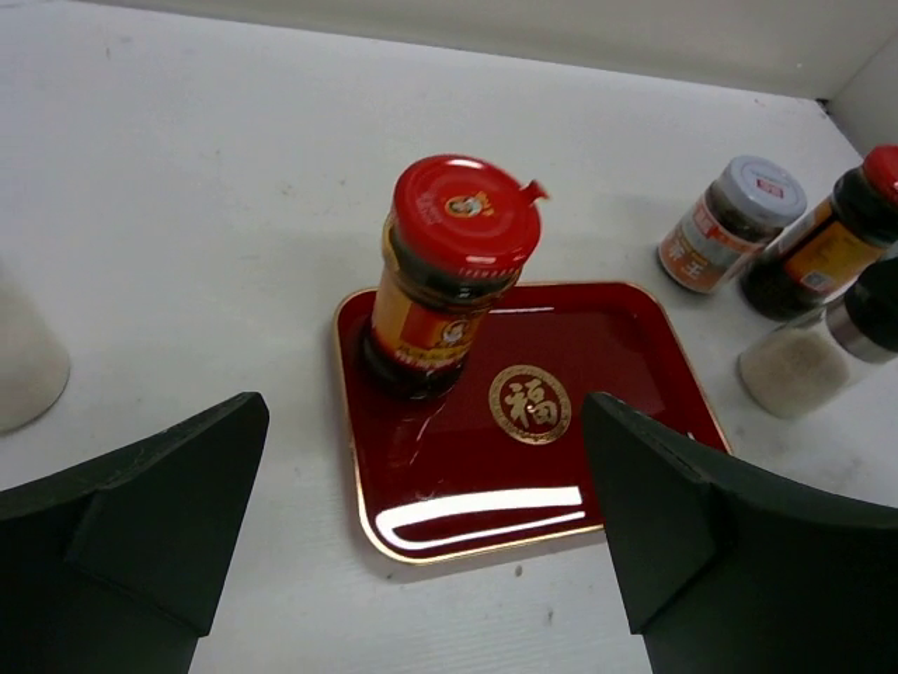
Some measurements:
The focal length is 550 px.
Query: Measure the sideways offset of the red-capped jar at [463, 223] from the jaws. Use cm.
Result: right by 1.5 centimeters
Query: How far is the red tray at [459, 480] displaced sideways from the gripper fingers in cm?
Result: right by 1.7 centimeters
Query: how much further does the gripper need to advance to be level with the red-capped jar at [463, 223]
Use cm.
Result: ~9.9 centimeters
Query: how far till the fingertips are even with the red tray
Use cm.
Result: ~5.6 centimeters
